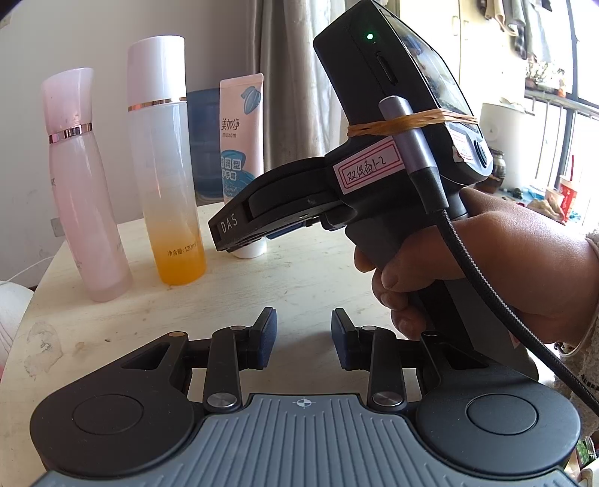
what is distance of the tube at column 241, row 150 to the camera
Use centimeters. I'd say 20.0 centimeters.
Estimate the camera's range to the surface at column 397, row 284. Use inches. I'd say 4.7 inches.
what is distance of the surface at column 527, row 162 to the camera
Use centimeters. It's roughly 72.3 centimeters from the lens.
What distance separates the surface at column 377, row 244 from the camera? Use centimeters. It's roughly 13.0 centimeters from the lens.
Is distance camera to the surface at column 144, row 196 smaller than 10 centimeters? no
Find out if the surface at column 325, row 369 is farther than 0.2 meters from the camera no
